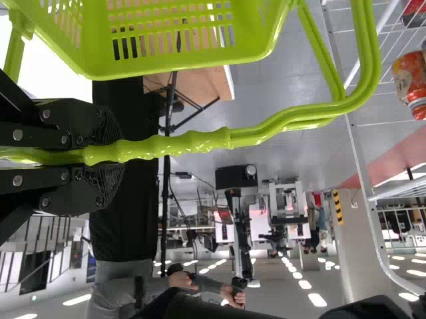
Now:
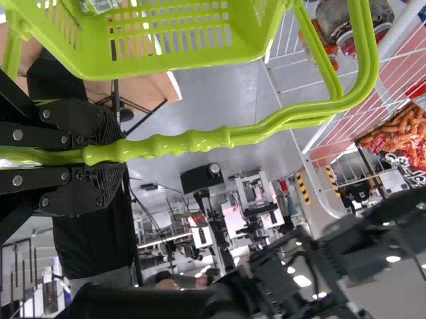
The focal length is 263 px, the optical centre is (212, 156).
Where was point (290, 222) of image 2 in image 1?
[316, 238]
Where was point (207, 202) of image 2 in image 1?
[237, 202]
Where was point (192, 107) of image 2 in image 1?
[242, 108]
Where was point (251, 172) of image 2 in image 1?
[287, 180]
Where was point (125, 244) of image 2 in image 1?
[154, 236]
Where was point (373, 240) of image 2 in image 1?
out of view
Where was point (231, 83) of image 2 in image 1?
[287, 90]
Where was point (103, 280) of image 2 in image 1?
[128, 267]
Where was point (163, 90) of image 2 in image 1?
[217, 88]
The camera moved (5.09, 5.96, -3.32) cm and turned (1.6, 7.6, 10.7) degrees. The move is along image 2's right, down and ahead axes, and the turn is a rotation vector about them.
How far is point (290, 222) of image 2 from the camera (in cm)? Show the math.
In image 1: (316, 238)
Lens distortion: small
Without the rotation = (316, 238) rotated by (-1.6, -7.6, -10.7) degrees = (292, 225)
Shift in y = 225 - 222 = 3 px, too small to triangulate
Estimated depth ~ 574.6 cm
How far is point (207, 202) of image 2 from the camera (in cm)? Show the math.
In image 1: (237, 202)
Lens distortion: small
Without the rotation = (237, 202) rotated by (-1.6, -7.6, -10.7) degrees = (211, 207)
Shift in y = 207 - 202 = 5 px, too small to triangulate
Estimated depth ~ 356.5 cm
